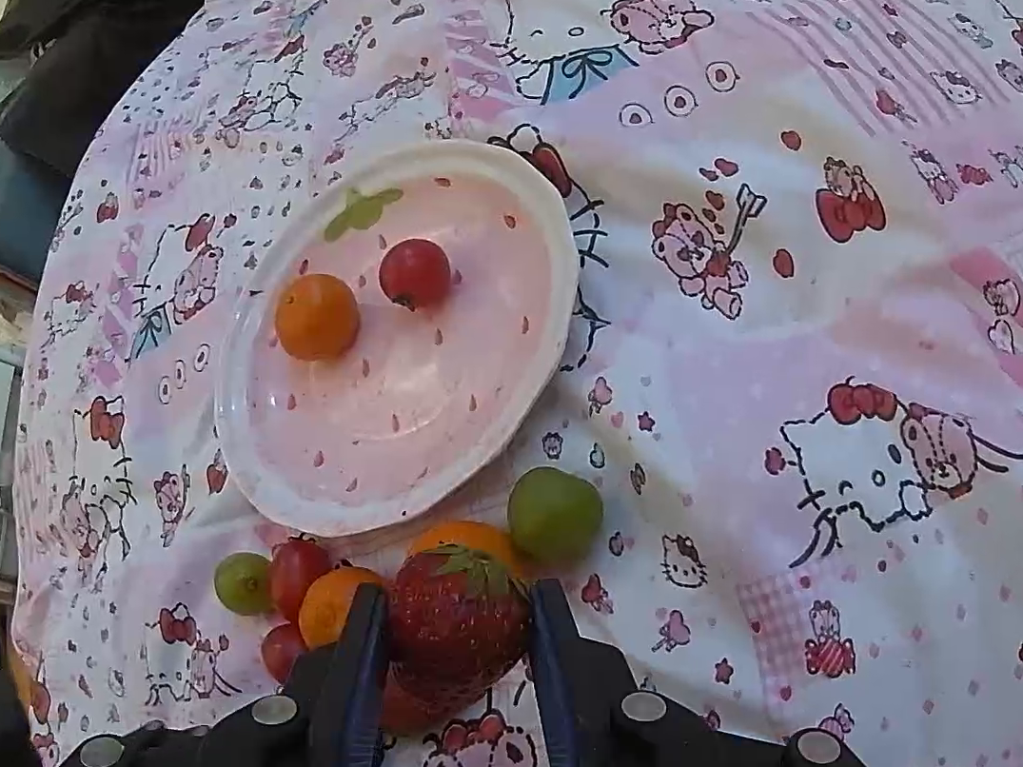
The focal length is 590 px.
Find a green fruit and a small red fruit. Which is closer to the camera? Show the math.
Green fruit: at (554, 506), depth ≈ 18.1 cm
Small red fruit: at (416, 270), depth ≈ 25.1 cm
Comparison: 18.1 < 25.1
Closer to the camera: green fruit
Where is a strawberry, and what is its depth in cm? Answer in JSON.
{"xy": [459, 618], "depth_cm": 10.5}
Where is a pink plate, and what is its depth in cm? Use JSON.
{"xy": [358, 442], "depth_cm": 27.0}
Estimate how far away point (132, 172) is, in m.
0.447
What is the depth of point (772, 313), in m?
0.181
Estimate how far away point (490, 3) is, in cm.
29.6
